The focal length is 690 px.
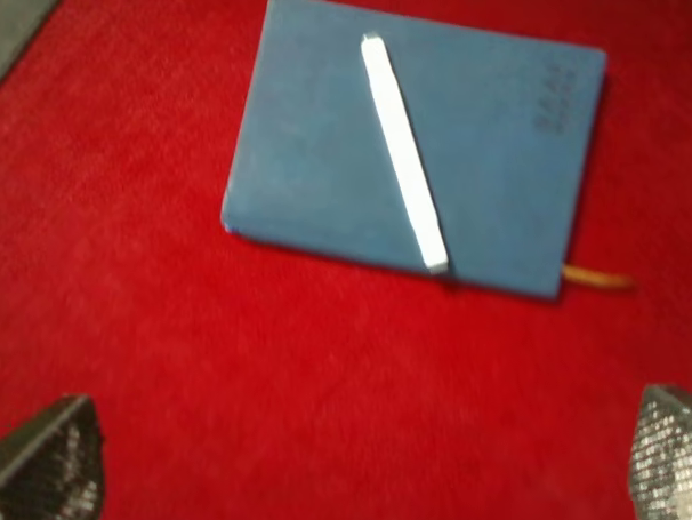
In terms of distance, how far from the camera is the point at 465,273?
42.0cm

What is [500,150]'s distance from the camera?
42.6 centimetres

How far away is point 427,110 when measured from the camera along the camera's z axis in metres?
0.430

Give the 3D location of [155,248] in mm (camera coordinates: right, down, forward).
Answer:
(-124, -7, 447)

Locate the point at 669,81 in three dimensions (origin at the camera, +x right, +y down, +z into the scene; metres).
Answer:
(0.207, -0.114, 0.449)

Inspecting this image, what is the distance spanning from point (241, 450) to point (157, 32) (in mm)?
280

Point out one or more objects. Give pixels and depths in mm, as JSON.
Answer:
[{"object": "ribbon marker", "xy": [597, 279], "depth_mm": 428}]

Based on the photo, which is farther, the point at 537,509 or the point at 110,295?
the point at 110,295

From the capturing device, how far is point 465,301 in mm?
434

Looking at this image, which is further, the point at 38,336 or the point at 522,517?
the point at 38,336

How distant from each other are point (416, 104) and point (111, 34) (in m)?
0.211

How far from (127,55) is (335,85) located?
0.145 meters

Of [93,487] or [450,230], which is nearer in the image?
[93,487]

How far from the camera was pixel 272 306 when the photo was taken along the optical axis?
438 millimetres

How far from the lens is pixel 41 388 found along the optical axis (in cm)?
44.0

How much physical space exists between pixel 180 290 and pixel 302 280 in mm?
79

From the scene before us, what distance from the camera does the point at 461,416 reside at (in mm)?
425

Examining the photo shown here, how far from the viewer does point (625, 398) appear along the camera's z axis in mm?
425
